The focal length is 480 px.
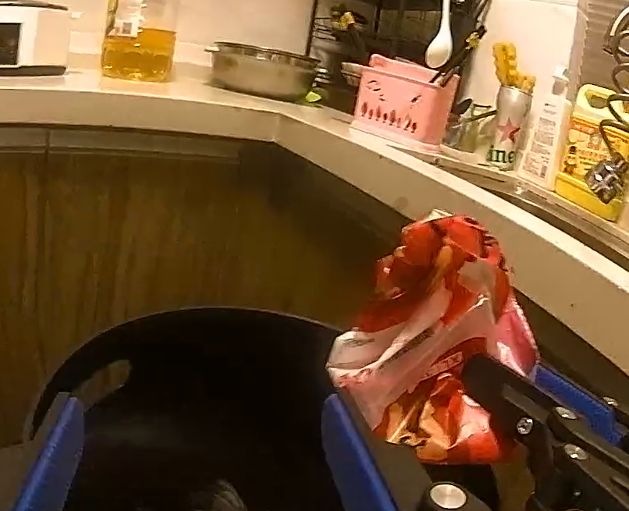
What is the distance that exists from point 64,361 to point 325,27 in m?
1.29

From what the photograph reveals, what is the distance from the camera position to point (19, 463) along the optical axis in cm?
7.5

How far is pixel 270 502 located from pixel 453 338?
0.24m

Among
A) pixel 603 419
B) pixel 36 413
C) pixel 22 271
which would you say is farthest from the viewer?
pixel 22 271

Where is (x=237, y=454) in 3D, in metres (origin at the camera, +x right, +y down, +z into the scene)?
(-0.051, 0.143, 0.325)

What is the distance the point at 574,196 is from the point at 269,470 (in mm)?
749

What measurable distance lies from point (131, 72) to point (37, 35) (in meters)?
0.23

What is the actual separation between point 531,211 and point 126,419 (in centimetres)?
79.1

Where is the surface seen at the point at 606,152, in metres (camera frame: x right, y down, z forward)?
(0.416, -0.144, 0.573)

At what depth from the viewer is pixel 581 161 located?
78.3cm

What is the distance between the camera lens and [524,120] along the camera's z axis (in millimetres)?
918

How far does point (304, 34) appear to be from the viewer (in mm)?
1280

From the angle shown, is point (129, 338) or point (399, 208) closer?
point (129, 338)

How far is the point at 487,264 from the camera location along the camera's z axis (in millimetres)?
168

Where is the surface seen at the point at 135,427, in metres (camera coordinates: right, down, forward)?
(-0.109, 0.108, 0.274)

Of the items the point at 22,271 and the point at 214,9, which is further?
the point at 214,9

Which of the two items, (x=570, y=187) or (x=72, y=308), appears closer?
(x=72, y=308)

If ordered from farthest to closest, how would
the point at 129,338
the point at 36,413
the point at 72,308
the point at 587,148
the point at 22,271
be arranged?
the point at 587,148, the point at 72,308, the point at 22,271, the point at 129,338, the point at 36,413

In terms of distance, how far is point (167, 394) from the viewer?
0.29m

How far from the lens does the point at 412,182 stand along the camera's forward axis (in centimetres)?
47.5

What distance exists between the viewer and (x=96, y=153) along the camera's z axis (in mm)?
623

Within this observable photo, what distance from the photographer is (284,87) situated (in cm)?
105.2

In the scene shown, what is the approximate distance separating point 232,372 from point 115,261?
47.9 cm
